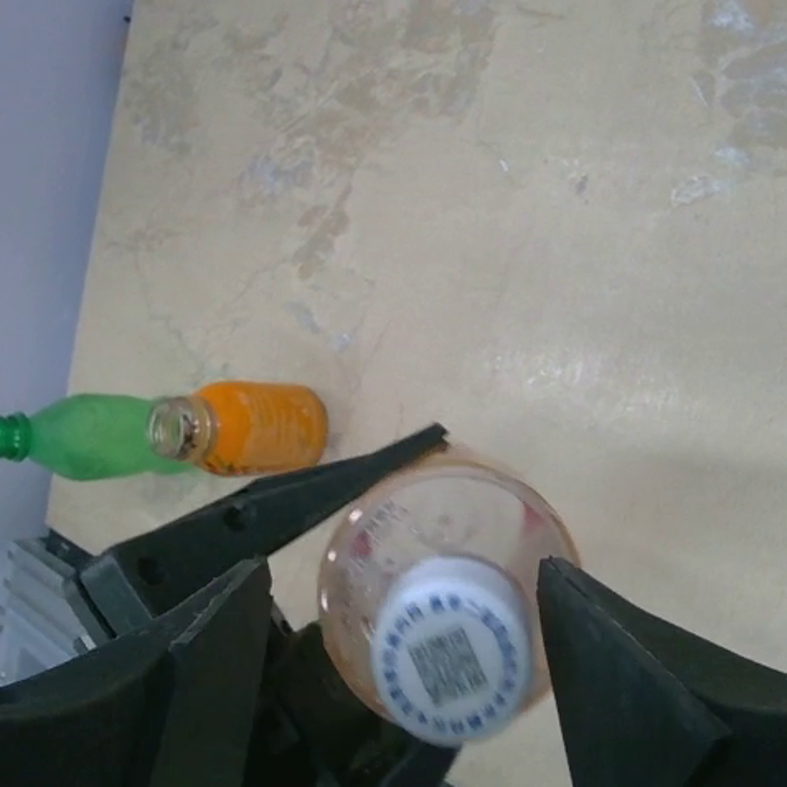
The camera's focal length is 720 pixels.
[request] If an object sitting exactly at the photo's centre swapped places with the dark green cap seen at (7, 428), which way would that object move, right or left?
[reply] Left
[request] Should a hand pushing the green bottle seen at (84, 438) toward the gripper rest on its left side, camera's view?
[reply] Yes
[request] Which side of the white cap seen at (452, 650), right or left in the camera view, faces away from the small orange bottle seen at (249, 428)?
[reply] Right
[request] If the arm slides the small orange bottle seen at (249, 428) to the left in the image, does that move it away from or toward the white cap seen at (452, 650)?
[reply] Away from
[request] A scanner reads this picture one horizontal line at a time, beginning with the bottom line. Which of the green bottle seen at (84, 438) or the white cap seen at (452, 650) does it reach first?
[reply] The white cap
[request] If someone said the camera shows the green bottle seen at (84, 438) on the gripper's left, would you disagree or agree?
[reply] Agree
